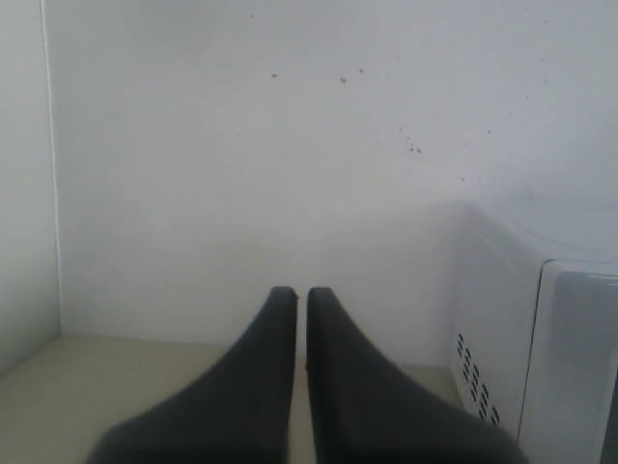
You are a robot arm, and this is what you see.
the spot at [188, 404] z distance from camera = 64mm.
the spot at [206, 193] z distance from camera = 654mm.
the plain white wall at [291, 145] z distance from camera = 627mm.
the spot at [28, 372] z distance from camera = 620mm.
